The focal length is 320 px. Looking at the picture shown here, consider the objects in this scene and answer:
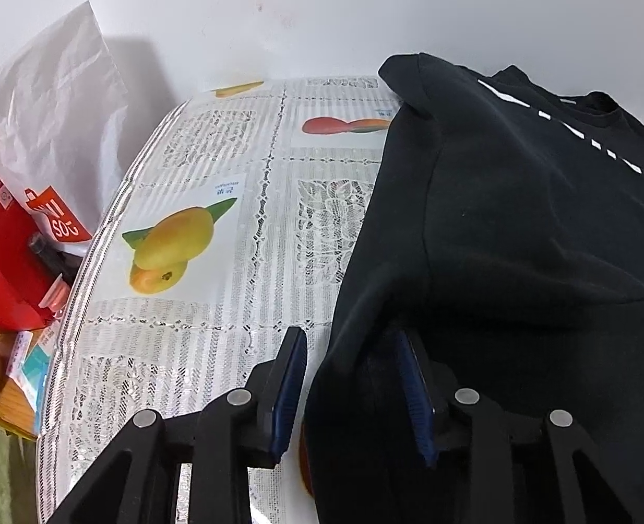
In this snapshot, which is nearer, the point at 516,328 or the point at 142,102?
the point at 516,328

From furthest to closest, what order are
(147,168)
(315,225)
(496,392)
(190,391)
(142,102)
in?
1. (142,102)
2. (147,168)
3. (315,225)
4. (190,391)
5. (496,392)

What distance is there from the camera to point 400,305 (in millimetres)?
124

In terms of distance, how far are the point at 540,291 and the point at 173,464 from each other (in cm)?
15.4

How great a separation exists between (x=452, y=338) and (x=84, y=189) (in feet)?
1.26

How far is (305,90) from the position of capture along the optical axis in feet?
0.99

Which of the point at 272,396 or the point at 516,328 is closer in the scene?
the point at 272,396

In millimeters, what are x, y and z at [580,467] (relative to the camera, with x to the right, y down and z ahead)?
(56, 48, 43)

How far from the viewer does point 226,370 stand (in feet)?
0.44

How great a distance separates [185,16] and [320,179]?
28.3 cm

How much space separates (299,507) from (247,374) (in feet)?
0.20

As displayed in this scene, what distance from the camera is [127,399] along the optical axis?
0.13 metres

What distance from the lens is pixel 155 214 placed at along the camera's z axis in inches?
7.84

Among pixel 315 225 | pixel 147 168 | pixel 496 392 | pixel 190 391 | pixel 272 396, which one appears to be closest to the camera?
pixel 272 396

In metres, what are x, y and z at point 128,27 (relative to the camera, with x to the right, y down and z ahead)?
(-0.245, -0.279, 0.258)

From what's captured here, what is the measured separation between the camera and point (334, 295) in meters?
0.15

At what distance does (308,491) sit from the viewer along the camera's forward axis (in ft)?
0.34

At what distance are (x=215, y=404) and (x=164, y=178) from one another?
0.20m

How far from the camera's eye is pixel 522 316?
0.398 ft

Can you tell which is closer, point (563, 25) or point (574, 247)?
point (574, 247)

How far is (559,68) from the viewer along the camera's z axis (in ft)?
0.95

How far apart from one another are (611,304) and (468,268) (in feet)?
0.33

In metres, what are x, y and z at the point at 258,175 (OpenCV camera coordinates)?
(-0.044, -0.059, 0.212)
